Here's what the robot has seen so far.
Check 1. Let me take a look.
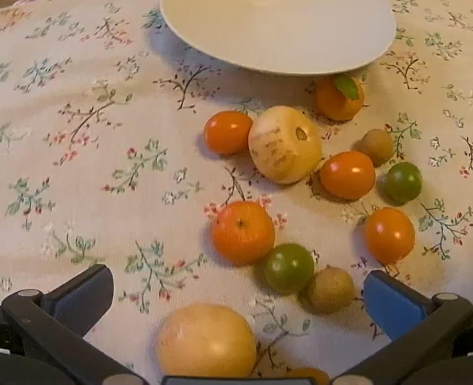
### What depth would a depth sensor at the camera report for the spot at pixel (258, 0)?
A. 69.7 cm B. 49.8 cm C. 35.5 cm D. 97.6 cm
C

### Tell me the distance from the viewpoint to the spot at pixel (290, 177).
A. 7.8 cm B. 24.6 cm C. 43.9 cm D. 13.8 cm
B

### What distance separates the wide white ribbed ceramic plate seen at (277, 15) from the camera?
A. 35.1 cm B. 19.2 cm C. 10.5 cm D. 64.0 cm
A

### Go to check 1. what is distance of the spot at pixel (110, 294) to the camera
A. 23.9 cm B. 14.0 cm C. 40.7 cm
B

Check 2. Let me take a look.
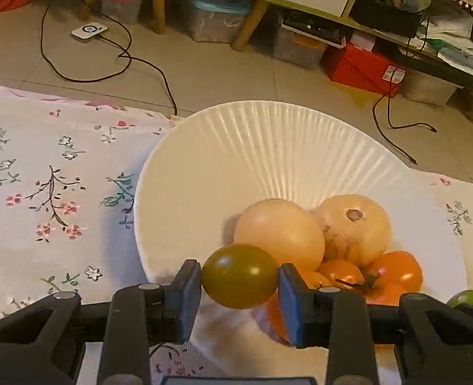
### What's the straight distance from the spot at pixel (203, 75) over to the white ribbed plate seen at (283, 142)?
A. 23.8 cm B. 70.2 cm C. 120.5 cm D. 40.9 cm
B

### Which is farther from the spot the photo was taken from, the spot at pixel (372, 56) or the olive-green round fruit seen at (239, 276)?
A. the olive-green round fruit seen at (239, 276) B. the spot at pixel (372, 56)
B

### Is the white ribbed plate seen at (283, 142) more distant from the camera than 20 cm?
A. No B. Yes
B

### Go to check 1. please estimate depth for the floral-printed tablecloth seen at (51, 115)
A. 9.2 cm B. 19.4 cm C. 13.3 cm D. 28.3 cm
D

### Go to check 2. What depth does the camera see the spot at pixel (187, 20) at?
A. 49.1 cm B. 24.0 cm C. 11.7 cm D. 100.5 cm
D

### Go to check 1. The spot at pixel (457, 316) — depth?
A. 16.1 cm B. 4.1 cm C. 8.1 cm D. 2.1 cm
C

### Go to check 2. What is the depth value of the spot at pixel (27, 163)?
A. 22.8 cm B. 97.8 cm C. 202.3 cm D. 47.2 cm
A

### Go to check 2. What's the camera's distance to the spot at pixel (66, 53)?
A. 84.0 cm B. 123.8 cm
A

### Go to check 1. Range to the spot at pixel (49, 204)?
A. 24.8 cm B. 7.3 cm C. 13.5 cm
A

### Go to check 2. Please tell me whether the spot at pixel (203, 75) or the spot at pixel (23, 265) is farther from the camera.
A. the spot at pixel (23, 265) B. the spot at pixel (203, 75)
B

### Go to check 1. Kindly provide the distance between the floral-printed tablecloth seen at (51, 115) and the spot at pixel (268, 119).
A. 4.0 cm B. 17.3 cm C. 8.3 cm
B

